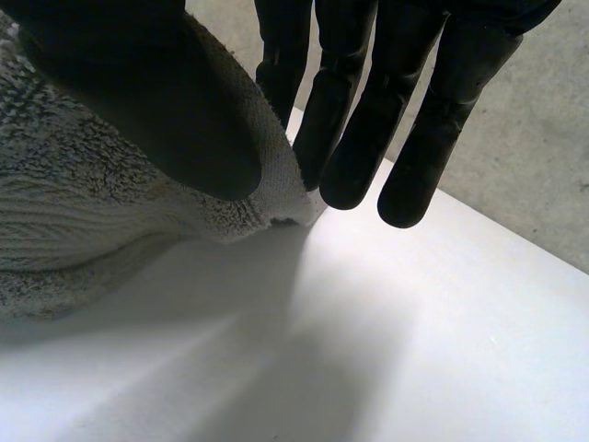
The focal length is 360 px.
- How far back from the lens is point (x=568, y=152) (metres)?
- 0.522m
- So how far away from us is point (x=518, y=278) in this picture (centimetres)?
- 45.5cm
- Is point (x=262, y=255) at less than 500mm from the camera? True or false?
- True
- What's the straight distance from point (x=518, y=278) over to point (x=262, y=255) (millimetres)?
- 342mm
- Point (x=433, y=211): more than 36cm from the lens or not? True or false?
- True
